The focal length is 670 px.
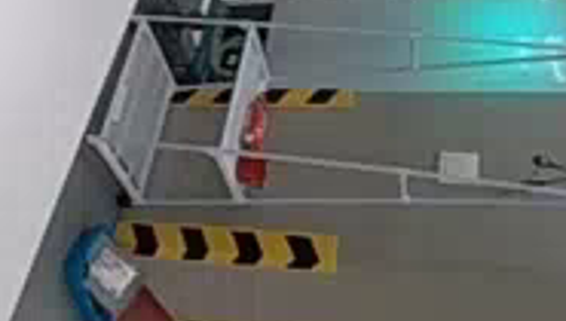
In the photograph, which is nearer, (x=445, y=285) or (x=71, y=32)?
(x=71, y=32)

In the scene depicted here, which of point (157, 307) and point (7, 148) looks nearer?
point (7, 148)

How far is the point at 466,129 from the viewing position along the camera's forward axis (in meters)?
2.35

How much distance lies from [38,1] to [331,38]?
7.269 feet

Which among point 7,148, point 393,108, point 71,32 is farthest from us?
point 393,108

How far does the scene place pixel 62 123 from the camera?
1.758 ft

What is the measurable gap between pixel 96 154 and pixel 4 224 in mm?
1819

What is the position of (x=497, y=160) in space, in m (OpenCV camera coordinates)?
(0.691, 0.000, 2.260)

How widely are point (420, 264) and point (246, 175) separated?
0.61m

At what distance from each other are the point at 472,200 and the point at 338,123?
0.61 m

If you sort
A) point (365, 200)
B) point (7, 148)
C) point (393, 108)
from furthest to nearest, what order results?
point (393, 108) → point (365, 200) → point (7, 148)

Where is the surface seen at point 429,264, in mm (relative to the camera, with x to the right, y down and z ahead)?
(445, 322, 2113)

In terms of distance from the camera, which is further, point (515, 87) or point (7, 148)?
point (515, 87)

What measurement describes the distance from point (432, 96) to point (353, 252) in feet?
2.22

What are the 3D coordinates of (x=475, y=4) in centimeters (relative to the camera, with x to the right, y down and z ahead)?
(74.3, -61.2, 269.1)

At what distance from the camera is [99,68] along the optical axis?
592 millimetres

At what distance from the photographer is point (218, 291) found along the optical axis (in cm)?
257.8

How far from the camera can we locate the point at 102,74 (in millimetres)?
596

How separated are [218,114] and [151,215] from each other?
49.0 centimetres

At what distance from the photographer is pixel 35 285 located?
1941mm

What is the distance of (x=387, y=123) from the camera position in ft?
7.95

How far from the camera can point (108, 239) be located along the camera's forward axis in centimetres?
215.1

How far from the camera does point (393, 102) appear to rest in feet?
8.13
